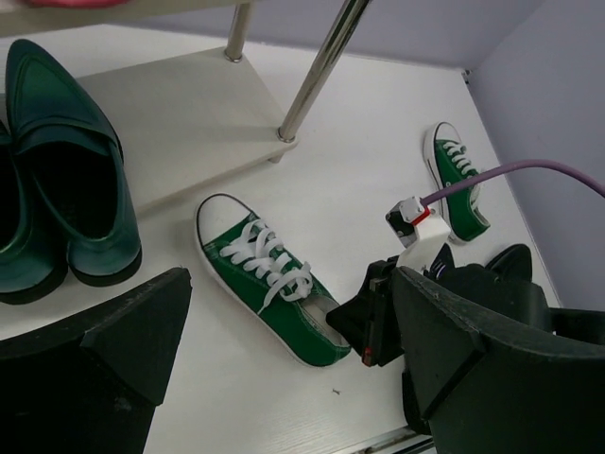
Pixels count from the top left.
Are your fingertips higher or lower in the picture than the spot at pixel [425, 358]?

higher

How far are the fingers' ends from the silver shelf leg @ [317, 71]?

362 millimeters

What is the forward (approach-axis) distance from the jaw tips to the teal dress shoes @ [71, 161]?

200 millimeters

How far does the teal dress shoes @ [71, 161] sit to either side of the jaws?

left: 223 millimeters

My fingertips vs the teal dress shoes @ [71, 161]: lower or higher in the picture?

lower

